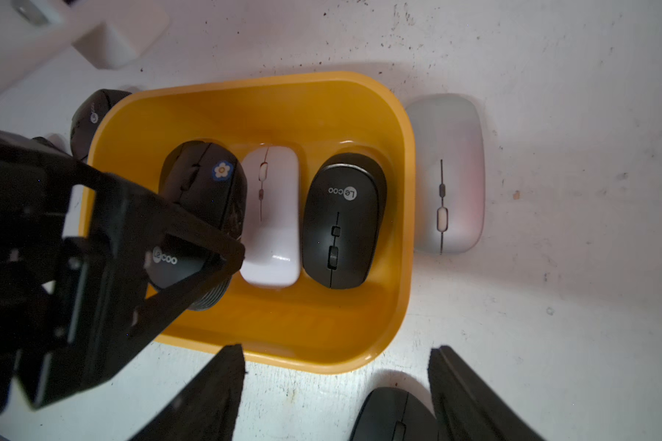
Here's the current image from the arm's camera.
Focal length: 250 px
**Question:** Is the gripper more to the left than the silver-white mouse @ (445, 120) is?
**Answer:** yes

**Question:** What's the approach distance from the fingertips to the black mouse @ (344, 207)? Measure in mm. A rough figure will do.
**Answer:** 100 millimetres

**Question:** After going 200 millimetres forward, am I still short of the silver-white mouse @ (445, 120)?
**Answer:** no

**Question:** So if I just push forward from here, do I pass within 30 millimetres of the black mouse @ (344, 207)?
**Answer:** yes

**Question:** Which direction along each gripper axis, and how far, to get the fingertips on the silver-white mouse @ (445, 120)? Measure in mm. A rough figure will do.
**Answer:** right 76 millimetres, up 68 millimetres, forward 135 millimetres

